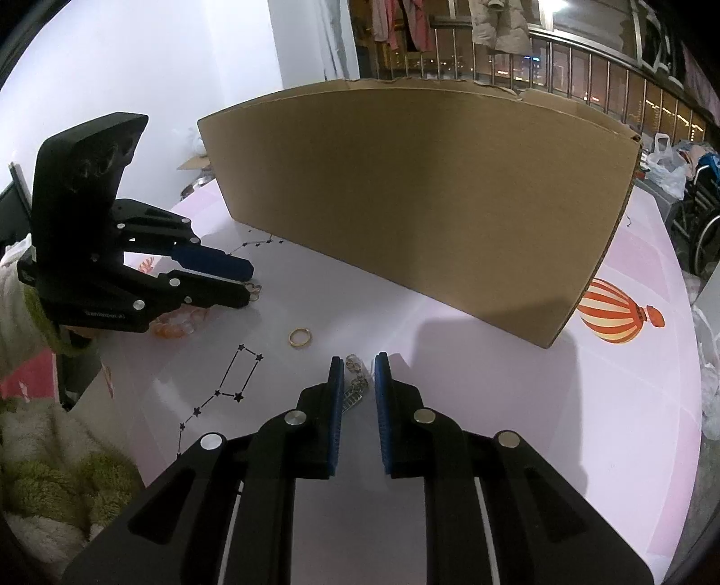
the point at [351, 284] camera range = 17.6 centimetres.
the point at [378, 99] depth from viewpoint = 9.0 centimetres.
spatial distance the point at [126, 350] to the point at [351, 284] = 18.6 centimetres.
